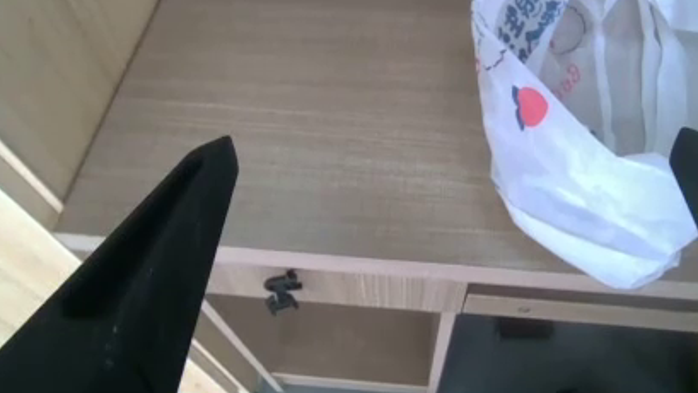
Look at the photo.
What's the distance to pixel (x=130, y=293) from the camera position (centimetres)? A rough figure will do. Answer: Pixel (x=130, y=293) sits about 9cm away.
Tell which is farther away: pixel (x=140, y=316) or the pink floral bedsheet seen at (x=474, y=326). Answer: There isn't a pink floral bedsheet in this view.
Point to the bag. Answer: (x=623, y=81)
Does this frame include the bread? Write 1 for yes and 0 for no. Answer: 0
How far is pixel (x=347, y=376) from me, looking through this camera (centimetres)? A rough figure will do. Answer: It's 95cm away.
